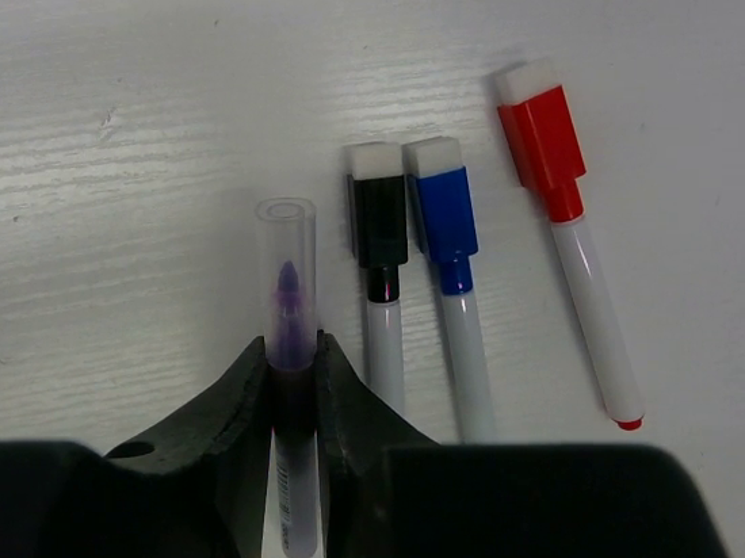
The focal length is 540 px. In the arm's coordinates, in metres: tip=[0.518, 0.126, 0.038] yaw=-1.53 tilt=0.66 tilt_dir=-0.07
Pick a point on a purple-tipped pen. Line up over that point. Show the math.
Purple-tipped pen: at (289, 304)
Spot straight below the gripper: (295, 346)
Offset right in the image ≈ -0.002 m
Offset up in the image ≈ 0.016 m
Image right, in the arm's axes = (cos(yaw), sin(yaw)) = (cos(-1.53), sin(-1.53)) = (0.041, -0.999)
Image up, in the arm's axes = (-sin(yaw), cos(yaw)) = (0.999, 0.041)
Move = offset right * image right + offset up * image up = -0.002 * (0.041, -0.999) + 0.016 * (0.999, 0.041) = (0.016, 0.003) m
New position = tip + move = (0.518, 0.126) + (0.016, 0.003) = (0.534, 0.129) m
Length of the move = sqrt(0.016^2 + 0.003^2) = 0.016 m
Lined up before the move (within 0.02 m)? 0.016 < 0.02, so yes
